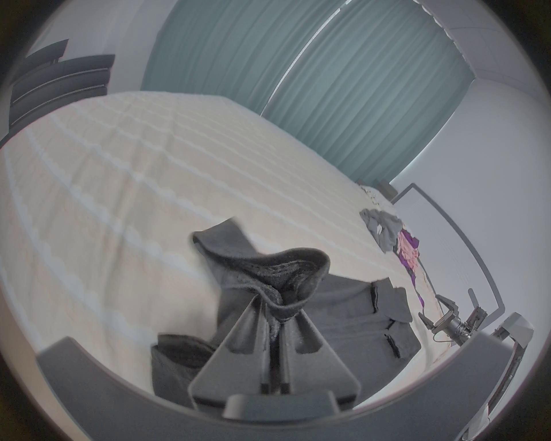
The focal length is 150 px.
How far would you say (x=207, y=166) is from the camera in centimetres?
25.5

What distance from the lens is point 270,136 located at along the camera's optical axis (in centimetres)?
67.2

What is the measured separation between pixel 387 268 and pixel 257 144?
24.71 inches

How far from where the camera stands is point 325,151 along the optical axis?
146.5 centimetres

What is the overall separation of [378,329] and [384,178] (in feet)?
6.46

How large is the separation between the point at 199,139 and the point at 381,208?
4.262 ft

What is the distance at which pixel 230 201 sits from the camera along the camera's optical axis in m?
0.23

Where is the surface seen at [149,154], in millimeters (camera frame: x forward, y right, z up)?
(187, -206, 108)

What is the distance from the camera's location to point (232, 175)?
281mm

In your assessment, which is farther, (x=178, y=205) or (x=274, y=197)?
(x=274, y=197)

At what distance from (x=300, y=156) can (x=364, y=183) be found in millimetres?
1272

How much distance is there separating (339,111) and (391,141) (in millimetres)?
701

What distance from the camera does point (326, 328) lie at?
6.44 inches

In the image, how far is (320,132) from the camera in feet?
4.41

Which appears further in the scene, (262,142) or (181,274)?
(262,142)

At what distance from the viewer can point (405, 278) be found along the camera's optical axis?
0.50 meters

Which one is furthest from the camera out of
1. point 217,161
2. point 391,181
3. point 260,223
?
point 391,181

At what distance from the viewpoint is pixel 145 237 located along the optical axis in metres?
0.12

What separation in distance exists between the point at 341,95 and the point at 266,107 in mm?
732

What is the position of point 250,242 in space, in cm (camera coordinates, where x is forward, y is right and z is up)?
(18.6, -3.1, -2.7)

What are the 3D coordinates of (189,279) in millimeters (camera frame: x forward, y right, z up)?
(128, -83, -57)

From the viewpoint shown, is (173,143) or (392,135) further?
(392,135)

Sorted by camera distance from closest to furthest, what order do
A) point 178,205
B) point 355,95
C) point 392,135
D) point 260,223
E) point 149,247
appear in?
point 149,247 → point 178,205 → point 260,223 → point 355,95 → point 392,135
